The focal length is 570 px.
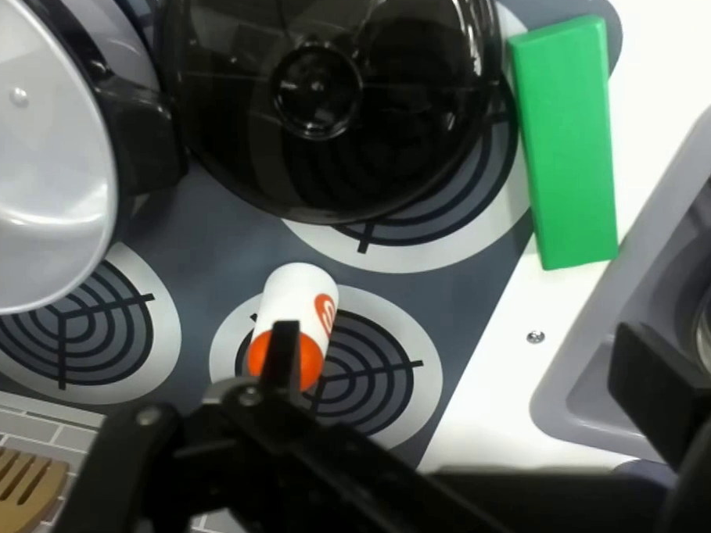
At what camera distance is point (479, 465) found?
0.32 meters

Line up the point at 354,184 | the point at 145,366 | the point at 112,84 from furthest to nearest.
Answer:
1. the point at 145,366
2. the point at 354,184
3. the point at 112,84

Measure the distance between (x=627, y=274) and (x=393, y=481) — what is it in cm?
19.7

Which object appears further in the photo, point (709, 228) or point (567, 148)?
point (709, 228)

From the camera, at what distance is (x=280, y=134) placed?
0.697 ft

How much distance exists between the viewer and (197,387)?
1.003 ft

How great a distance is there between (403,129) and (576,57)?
0.201 feet

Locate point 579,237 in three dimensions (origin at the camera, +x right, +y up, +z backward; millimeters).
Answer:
(87, 11, -222)

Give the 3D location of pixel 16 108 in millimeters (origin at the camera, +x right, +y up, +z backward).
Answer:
(-135, 63, -229)

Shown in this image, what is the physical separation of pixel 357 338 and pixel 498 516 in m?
0.20

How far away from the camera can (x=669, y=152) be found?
0.22 m

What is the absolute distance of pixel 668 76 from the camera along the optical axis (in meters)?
0.20

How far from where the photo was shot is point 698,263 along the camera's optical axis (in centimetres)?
31.9

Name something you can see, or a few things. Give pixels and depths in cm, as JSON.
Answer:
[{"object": "black lid", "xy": [329, 169], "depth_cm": 22.1}, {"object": "sink", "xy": [658, 223], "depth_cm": 23.2}, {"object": "green block", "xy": [567, 152], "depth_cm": 20.5}]

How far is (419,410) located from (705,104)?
188 mm

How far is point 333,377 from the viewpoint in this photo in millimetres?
295

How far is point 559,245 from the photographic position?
8.86 inches

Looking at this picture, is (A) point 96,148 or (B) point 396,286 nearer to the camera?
(A) point 96,148
